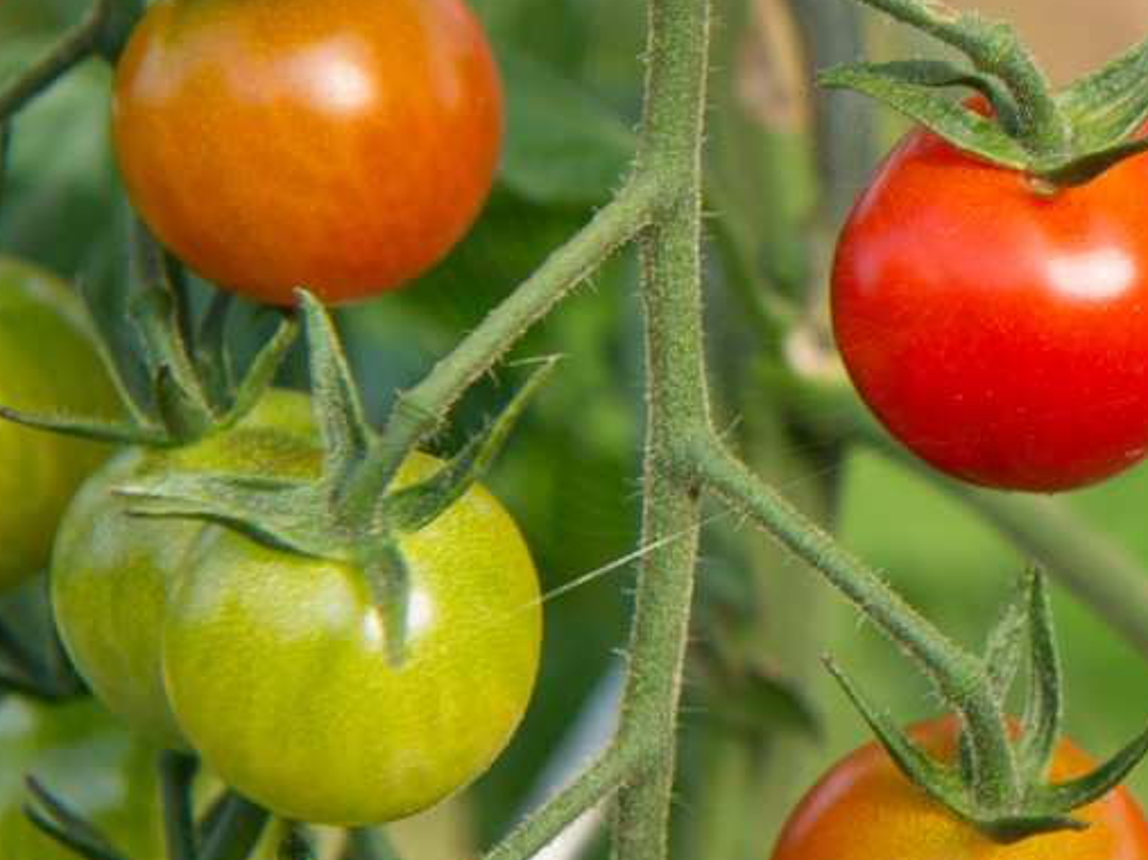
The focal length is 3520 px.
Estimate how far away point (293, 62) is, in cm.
25.0
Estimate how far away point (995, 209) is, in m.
0.242
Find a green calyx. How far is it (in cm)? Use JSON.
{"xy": [340, 487], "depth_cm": 22.9}
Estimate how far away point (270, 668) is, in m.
0.231
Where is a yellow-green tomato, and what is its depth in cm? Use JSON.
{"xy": [333, 668], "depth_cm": 23.1}
